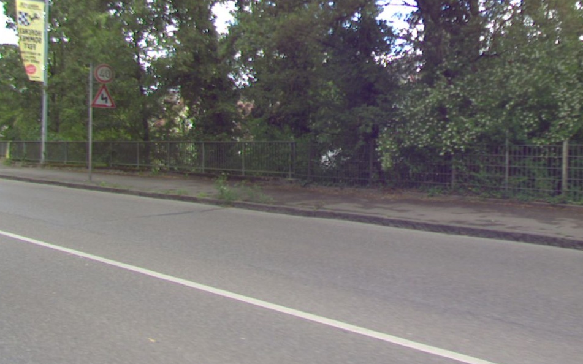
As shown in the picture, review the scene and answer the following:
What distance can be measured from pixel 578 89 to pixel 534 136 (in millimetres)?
1244

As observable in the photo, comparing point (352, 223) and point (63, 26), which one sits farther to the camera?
point (63, 26)

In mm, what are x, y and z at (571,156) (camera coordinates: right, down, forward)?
(5014, -425, 10431)

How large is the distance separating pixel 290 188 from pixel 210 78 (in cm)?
626

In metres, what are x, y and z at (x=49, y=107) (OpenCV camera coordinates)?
(-11.90, -3.71, 32.41)

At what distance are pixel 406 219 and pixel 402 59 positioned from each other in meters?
5.89

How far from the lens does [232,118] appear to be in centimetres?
2350

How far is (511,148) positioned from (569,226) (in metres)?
3.11

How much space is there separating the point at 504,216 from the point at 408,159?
4.03 metres

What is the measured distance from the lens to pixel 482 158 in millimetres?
11945

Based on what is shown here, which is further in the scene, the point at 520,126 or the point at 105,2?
the point at 105,2

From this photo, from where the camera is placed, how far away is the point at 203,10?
21.3 metres

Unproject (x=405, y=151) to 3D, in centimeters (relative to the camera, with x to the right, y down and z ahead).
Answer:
(262, -67, 1381)

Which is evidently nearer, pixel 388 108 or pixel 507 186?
pixel 507 186

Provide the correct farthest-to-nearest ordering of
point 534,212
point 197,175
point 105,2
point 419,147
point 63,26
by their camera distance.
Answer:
1. point 63,26
2. point 105,2
3. point 197,175
4. point 419,147
5. point 534,212

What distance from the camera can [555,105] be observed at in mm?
11670

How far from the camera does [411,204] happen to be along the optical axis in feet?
39.4

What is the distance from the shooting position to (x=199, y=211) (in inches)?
527

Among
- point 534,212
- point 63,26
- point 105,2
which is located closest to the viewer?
point 534,212

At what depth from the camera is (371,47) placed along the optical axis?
15.5 meters

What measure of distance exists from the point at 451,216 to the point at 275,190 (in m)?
6.98

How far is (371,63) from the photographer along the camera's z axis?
14.5 meters

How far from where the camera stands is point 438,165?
1294cm
